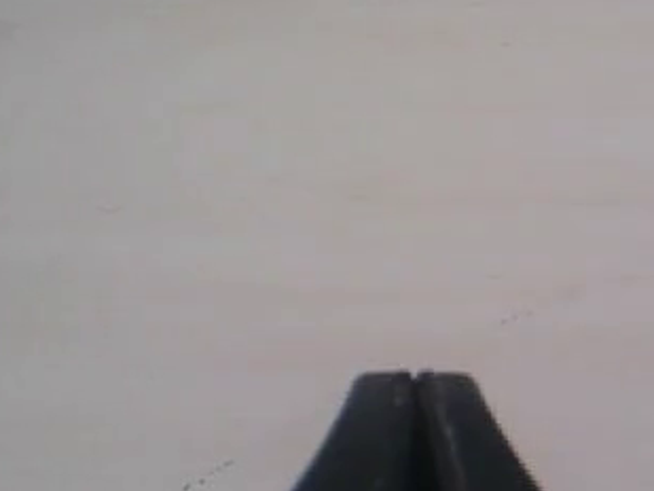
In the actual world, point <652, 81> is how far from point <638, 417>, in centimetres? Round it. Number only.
21
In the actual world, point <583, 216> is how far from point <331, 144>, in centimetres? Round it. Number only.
12
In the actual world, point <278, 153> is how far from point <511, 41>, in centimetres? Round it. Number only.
15
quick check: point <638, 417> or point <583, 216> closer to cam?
point <638, 417>
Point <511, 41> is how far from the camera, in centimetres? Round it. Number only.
53
